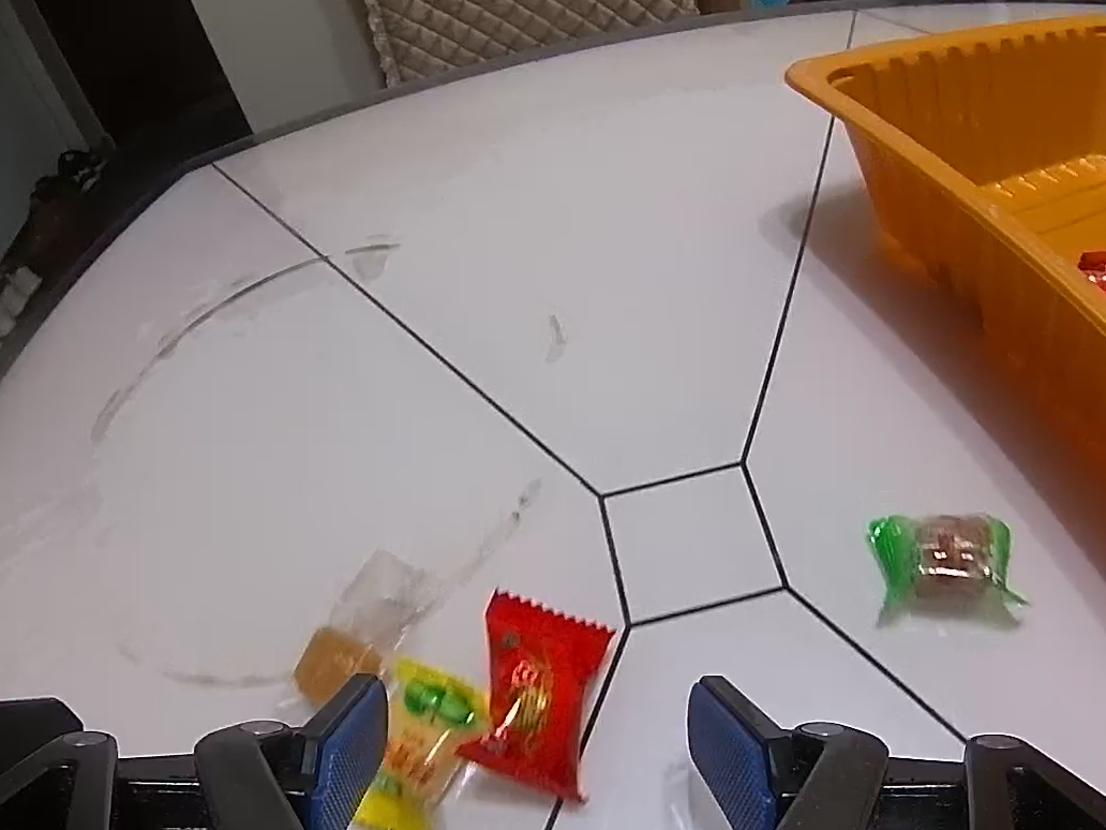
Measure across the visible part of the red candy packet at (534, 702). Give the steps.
Physical size: about 4.4 cm
Endpoints: (519, 781), (553, 611)
Size in pixels = sqrt((553 - 519)^2 + (781 - 611)^2) = 173 px
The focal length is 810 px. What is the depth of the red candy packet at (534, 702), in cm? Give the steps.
Distance = focal length * physical size / size in pixels = 810 * 4.4 / 173 = 20.6 cm
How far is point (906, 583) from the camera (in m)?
0.195
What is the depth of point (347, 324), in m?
0.324
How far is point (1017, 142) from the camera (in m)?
0.279
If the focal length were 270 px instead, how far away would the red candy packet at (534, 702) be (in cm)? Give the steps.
Distance = focal length * physical size / size in pixels = 270 * 4.4 / 173 = 6.9 cm
